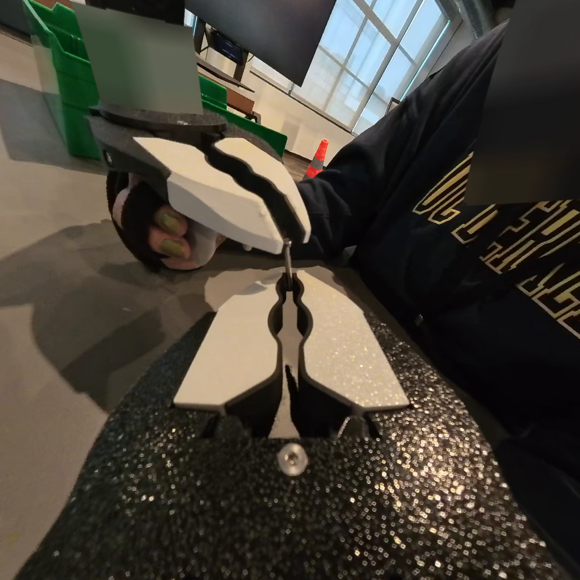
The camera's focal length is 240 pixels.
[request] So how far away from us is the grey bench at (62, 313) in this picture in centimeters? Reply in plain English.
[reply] 14.9 cm, roughly.
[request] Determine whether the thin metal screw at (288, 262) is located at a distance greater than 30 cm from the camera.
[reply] No
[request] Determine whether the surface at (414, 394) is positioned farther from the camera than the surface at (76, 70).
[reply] No
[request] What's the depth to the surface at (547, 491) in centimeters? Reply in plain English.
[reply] Looks like 14.3 cm.
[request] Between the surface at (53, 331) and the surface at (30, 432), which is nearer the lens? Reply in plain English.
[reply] The surface at (30, 432), it seems.
